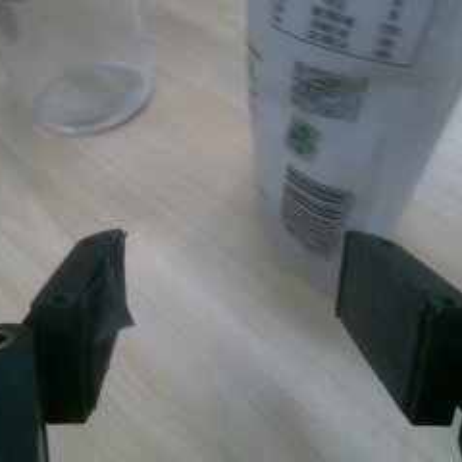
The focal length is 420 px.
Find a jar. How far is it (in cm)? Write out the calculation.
Position in the image: (74, 58)
Edges: (4, 68), (149, 68)
Span in the image = 149 - 4 = 145 px
Physical span ≈ 7.4 cm
Distance = focal length · physical span / span in the image = 420 · 7.4 / 145 = 21.4 cm
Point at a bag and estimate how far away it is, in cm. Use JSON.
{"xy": [355, 116], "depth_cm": 11.7}
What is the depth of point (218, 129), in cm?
22.6
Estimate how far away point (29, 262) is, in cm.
18.5
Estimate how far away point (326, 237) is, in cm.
15.1
